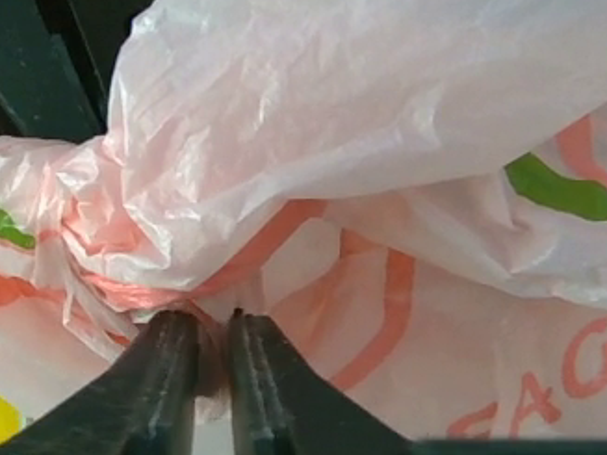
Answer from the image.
range the point at 208,25 to the point at 570,312 (cm) ... 7.4
depth reading for the point at 4,190 (cm) ... 12.2
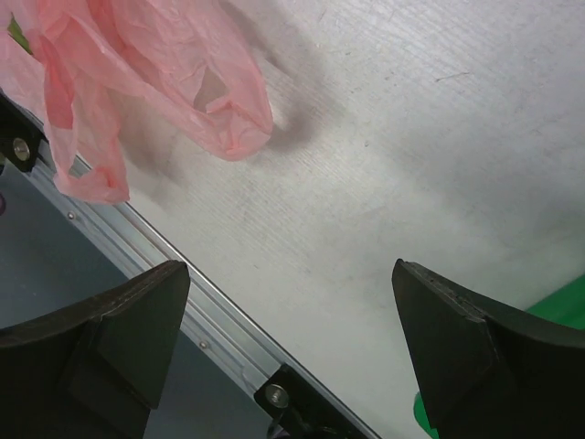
range the point at 282,282 to the point at 182,189 (cm) ... 14.5
depth reading for the point at 182,189 (cm) ... 38.3
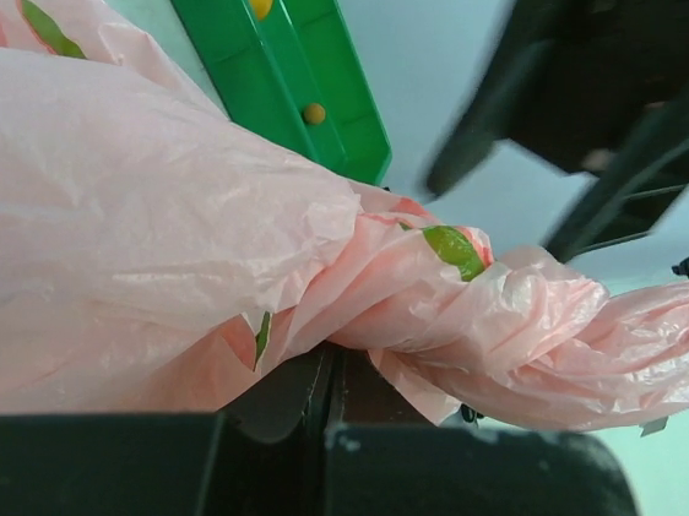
range the point at 375,97 to the point at 264,56 (cm) ... 34.6
depth reading for the point at 324,349 (cm) ... 11.2
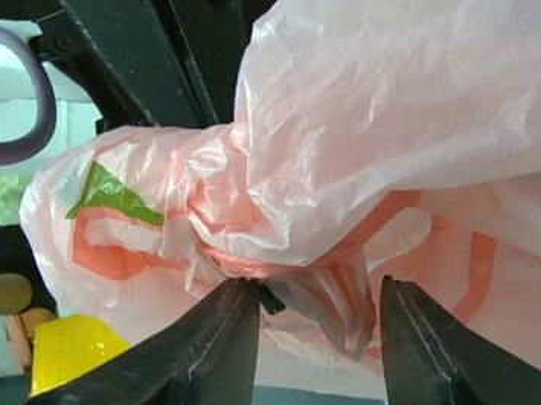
range the point at 200,171 to the point at 412,308 (cm) ... 4.9
depth reading for the point at 412,308 (cm) ... 11.2
